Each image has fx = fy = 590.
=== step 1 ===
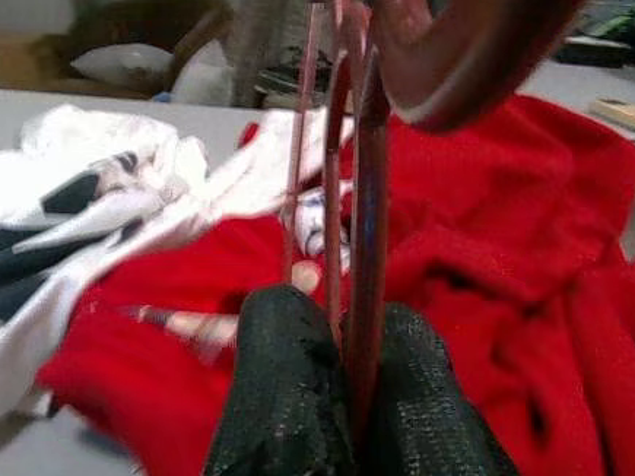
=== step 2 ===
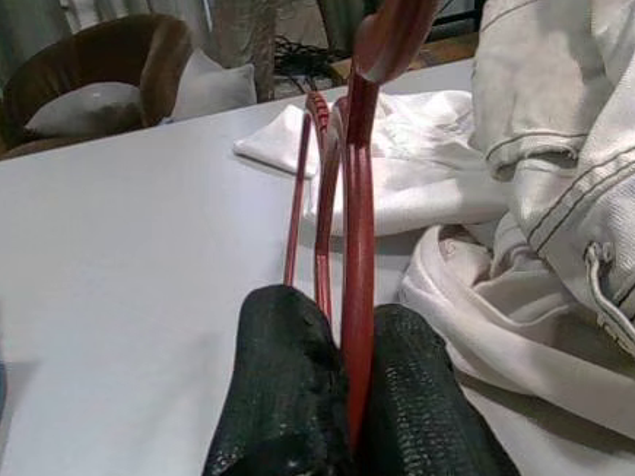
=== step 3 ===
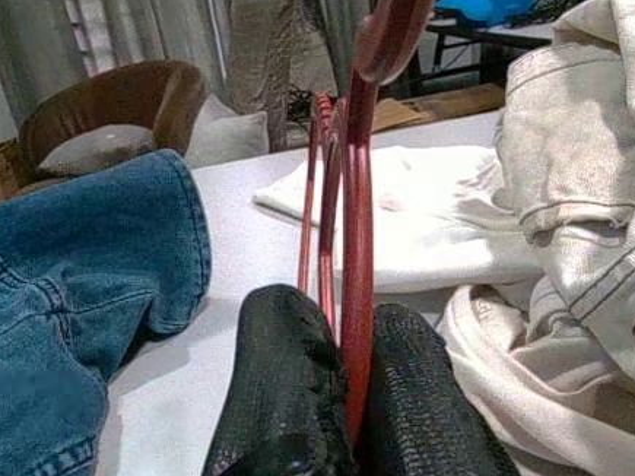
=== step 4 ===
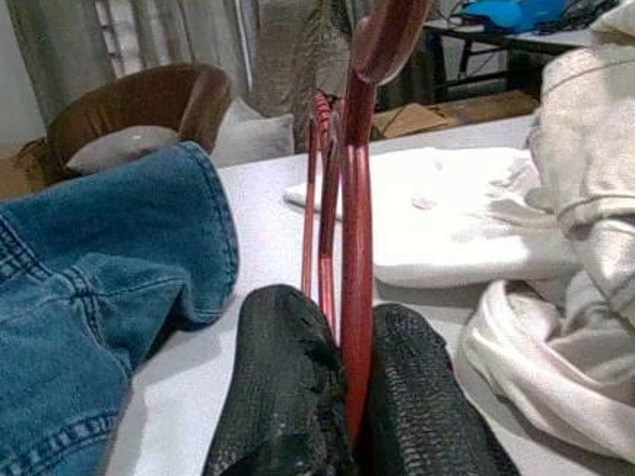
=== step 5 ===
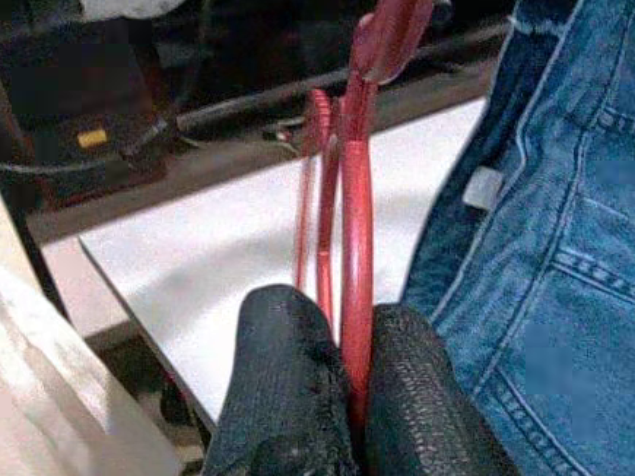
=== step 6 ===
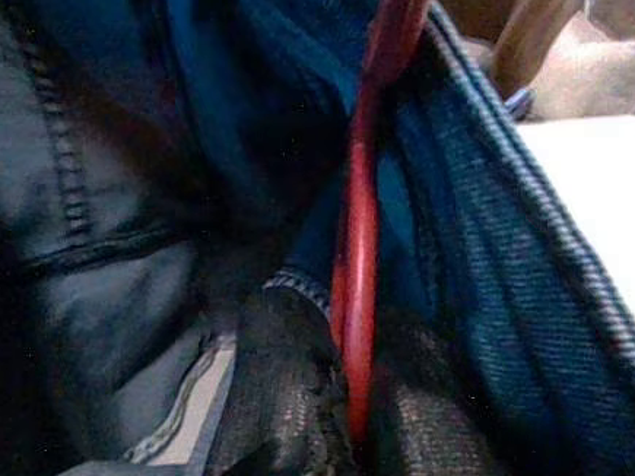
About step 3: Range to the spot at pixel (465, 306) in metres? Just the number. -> 0.281
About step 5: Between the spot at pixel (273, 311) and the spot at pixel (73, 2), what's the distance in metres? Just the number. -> 0.228
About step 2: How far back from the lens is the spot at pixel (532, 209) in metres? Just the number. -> 0.216
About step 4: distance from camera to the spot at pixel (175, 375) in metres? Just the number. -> 0.310
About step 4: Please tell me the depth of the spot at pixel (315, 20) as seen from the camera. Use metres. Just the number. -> 1.290
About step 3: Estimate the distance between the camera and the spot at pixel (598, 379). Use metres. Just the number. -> 0.216
